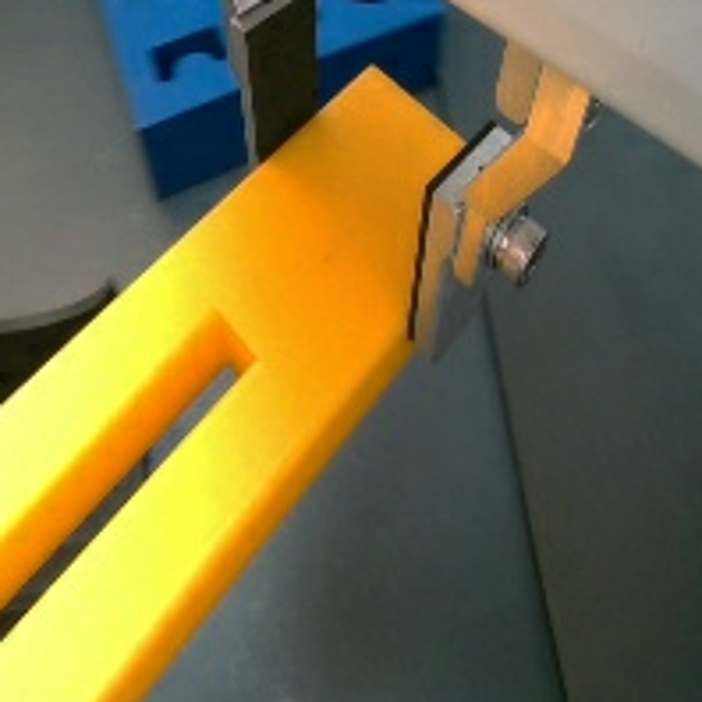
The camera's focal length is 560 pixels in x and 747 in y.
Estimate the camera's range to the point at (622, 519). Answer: approximately 10.1 in
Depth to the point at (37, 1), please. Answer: approximately 18.9 in
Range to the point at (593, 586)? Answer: approximately 10.2 in
